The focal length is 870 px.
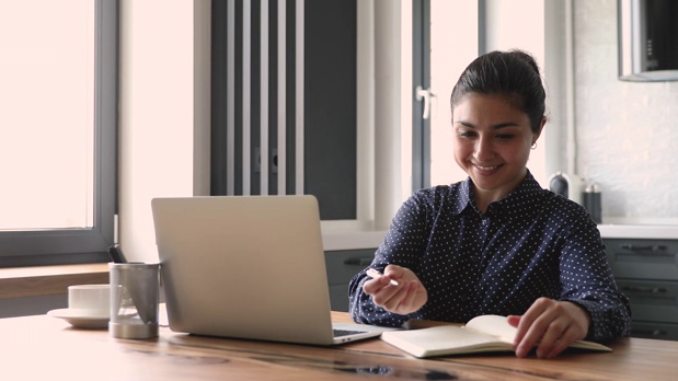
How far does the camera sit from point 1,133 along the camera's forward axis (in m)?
2.86

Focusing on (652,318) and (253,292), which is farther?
(652,318)

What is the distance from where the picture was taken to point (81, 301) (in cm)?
167

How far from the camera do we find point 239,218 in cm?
143

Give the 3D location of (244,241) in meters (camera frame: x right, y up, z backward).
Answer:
(-0.16, -0.08, -1.44)

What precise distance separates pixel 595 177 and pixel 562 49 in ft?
2.30

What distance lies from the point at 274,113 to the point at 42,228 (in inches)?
36.3

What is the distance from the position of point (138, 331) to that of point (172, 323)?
0.07 meters

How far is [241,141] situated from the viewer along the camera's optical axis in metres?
3.18

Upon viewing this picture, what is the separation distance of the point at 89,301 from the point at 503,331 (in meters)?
0.79

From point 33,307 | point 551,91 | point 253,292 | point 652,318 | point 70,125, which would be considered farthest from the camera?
point 551,91

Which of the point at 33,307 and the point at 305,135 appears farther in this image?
the point at 305,135

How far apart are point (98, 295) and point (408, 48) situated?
284cm

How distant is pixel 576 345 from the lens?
1.35 m

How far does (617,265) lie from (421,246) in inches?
83.1

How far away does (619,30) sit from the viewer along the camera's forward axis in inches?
162

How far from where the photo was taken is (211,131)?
316cm

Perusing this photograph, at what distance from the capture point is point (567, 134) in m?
4.55

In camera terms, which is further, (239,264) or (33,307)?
(33,307)

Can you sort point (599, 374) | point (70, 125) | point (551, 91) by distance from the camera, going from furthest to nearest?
point (551, 91) > point (70, 125) > point (599, 374)

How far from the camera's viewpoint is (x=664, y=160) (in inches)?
168

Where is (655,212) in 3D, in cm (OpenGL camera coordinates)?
(155, -11, -427)

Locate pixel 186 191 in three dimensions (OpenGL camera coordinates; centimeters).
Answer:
(-54, 0, -306)
